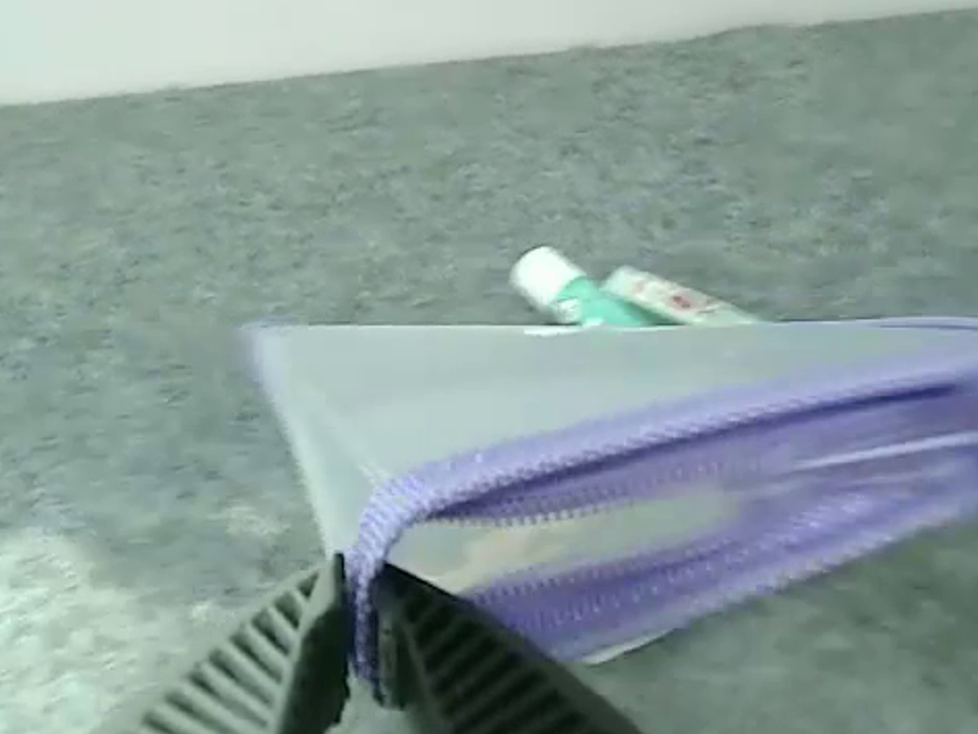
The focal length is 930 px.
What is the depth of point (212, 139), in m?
0.426
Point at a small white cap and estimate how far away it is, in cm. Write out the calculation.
Position in the image: (541, 272)
Endpoints: (525, 294), (563, 256)
Size in the image = √((563 − 525)² + (294 − 256)²) = 54 px
True size ≈ 2.0 cm
Distance from the camera = focal length × true size / size in the image = 930 × 2.0 / 54 = 34.4 cm
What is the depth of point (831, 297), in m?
0.365
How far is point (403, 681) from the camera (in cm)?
10.9
